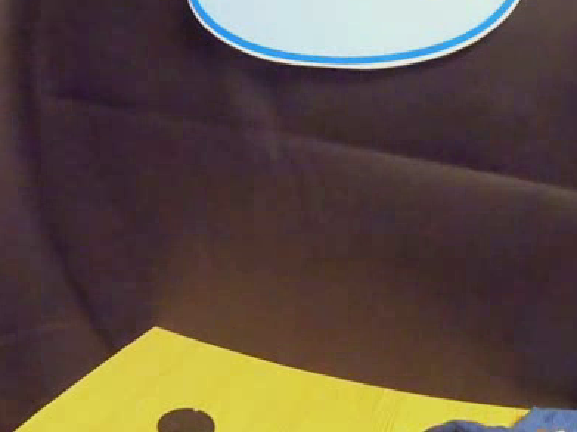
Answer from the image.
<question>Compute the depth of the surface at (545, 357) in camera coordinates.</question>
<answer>approximately 32.7 centimeters</answer>
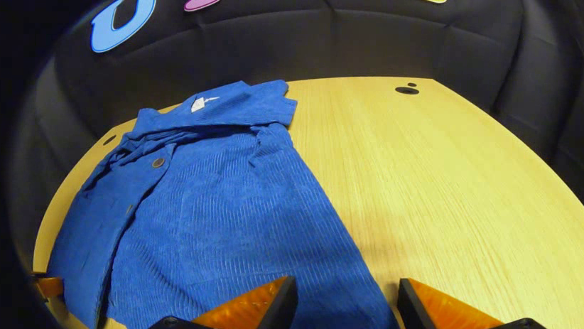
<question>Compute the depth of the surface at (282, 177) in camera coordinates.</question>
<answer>approximately 23.5 centimeters</answer>
